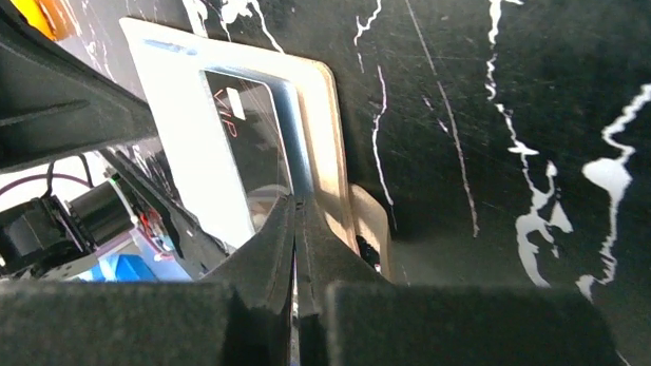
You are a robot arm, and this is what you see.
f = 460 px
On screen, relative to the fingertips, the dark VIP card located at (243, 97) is higher.
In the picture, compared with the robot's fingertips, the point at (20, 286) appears lower.
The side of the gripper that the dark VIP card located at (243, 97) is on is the left.
